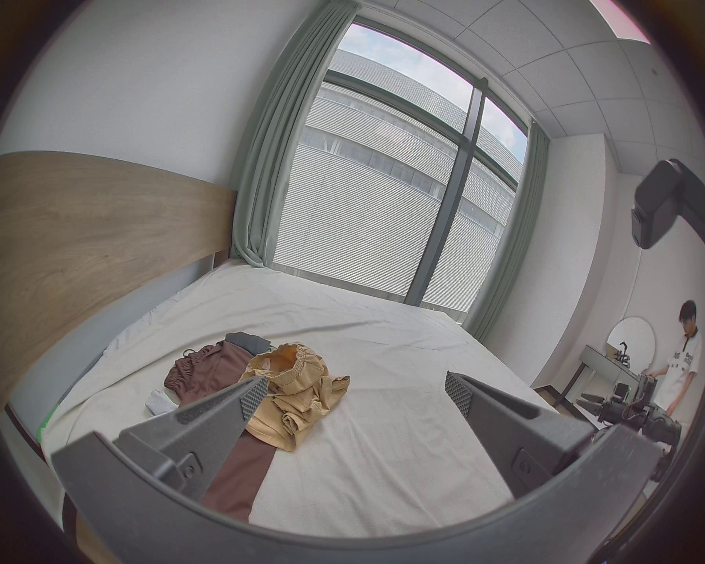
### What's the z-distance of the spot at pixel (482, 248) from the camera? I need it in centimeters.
169.5 cm

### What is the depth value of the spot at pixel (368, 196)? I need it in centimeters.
141.9 cm

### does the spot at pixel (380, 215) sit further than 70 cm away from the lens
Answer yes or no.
yes

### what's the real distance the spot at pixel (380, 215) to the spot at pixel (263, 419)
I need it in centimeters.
149.3 cm

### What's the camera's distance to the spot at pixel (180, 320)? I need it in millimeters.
512 mm

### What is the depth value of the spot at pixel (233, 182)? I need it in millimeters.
1010 mm

